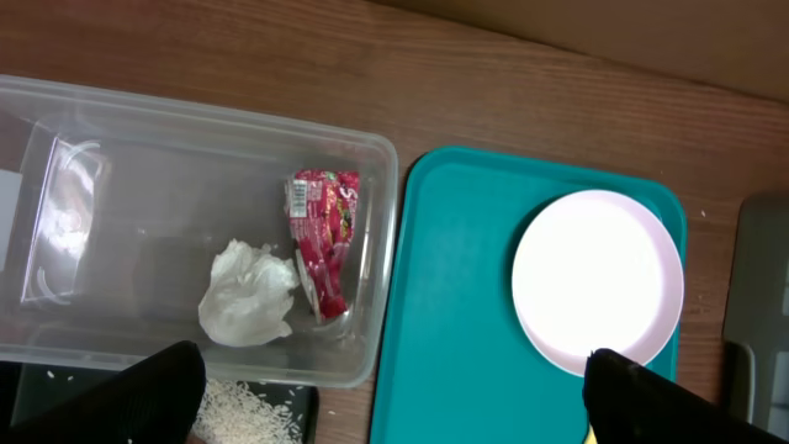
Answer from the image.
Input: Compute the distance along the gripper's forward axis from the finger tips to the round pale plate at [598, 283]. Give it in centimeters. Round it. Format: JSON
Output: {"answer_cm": 28}
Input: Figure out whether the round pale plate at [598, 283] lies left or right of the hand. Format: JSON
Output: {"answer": "right"}
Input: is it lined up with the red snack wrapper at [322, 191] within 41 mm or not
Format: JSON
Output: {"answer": false}
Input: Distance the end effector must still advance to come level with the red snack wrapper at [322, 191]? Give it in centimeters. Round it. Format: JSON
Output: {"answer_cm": 27}
